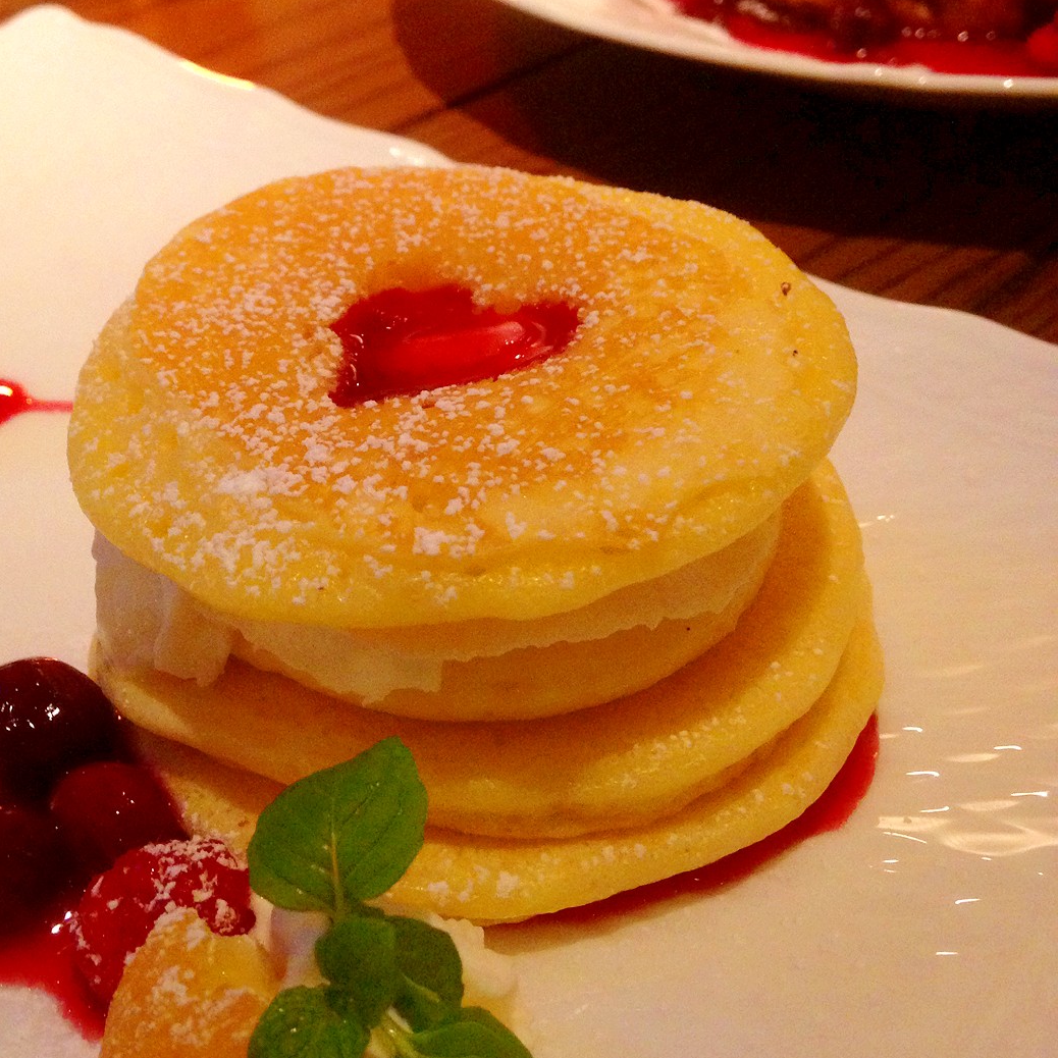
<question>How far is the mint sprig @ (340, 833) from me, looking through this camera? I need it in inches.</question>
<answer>Estimated at 8.4 inches.</answer>
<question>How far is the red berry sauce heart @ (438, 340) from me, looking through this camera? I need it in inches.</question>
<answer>Estimated at 10.1 inches.</answer>
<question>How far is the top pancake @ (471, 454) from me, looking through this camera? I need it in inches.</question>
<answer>Estimated at 9.2 inches.</answer>
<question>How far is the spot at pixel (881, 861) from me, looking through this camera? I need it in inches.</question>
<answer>Estimated at 9.5 inches.</answer>
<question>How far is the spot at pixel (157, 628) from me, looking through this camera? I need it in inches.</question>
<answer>Estimated at 9.9 inches.</answer>
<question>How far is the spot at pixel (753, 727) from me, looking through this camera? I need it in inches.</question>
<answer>Estimated at 9.6 inches.</answer>
